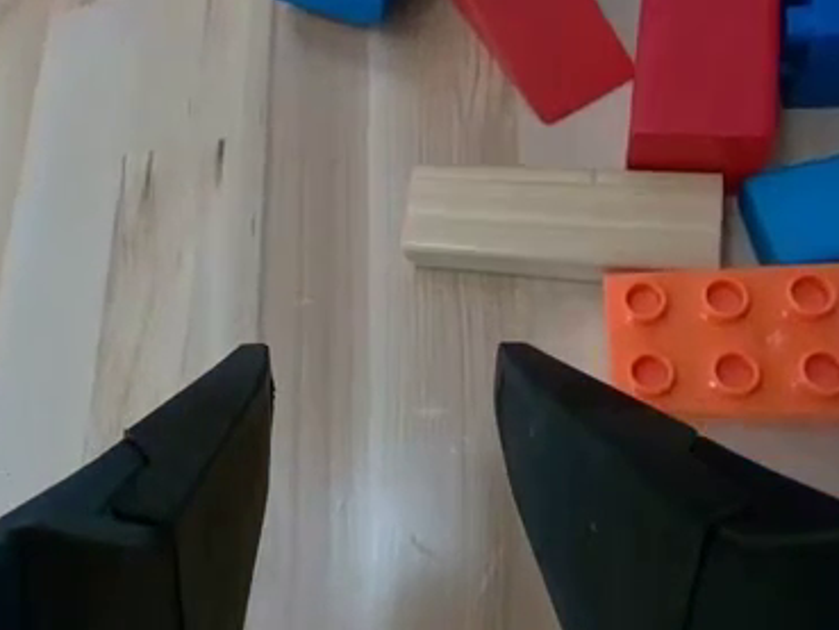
If this photo were turned upside down, would the orange brick at [783, 337] show up to the left or right of the tan bar? Answer: left
If fog creeps into the image from the bottom edge, which of the orange brick at [783, 337] or the tan bar is swallowed first? Answer: the orange brick
Drag the tan bar horizontally toward the nearest side edge of the frame. Which of its sides is at the front, right or left? Answer: right
Which side edge, right or left, could the orange brick at [783, 337] reach with the shorter sideways trip? Answer: right
